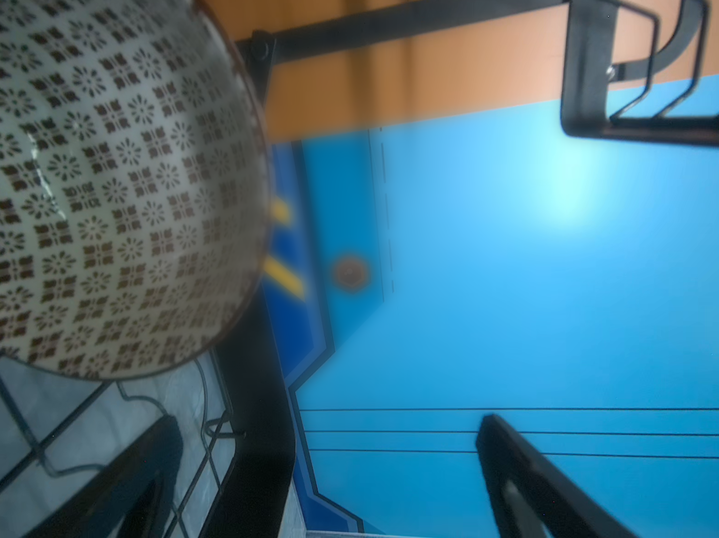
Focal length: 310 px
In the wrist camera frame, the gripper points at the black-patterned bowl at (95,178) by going up.
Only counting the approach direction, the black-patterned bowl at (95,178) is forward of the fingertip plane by 6.4cm.
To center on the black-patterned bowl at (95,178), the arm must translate left.
